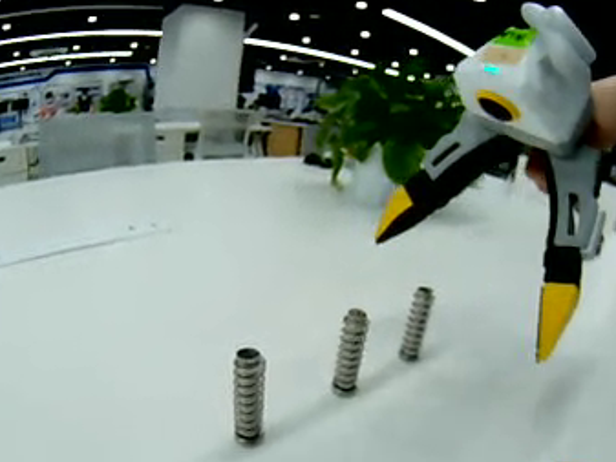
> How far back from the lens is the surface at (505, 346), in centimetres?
30.9 centimetres
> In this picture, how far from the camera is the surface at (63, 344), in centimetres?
25.0 centimetres
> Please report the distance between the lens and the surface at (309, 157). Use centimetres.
121.1 centimetres
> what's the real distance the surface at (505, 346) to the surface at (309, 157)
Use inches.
38.4 inches
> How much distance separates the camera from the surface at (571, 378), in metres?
0.262 metres
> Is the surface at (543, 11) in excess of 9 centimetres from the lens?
Yes
